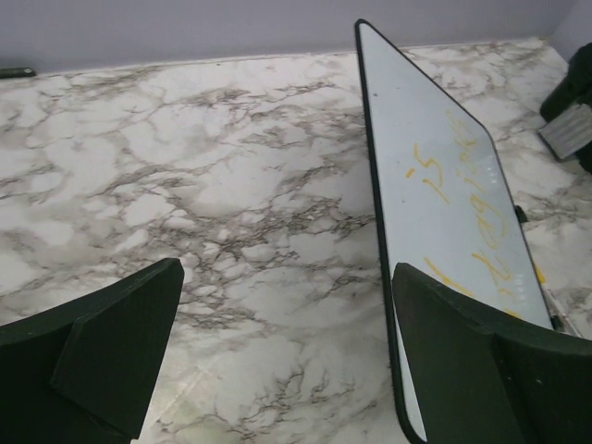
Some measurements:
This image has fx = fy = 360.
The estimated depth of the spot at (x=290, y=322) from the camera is 40.3 cm.
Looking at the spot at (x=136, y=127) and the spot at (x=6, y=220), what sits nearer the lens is the spot at (x=6, y=220).
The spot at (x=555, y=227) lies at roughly 52.8 cm from the camera.
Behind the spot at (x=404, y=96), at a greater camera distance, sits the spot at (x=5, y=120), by 7.1 cm.
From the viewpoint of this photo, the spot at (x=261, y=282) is 41.9 cm away.
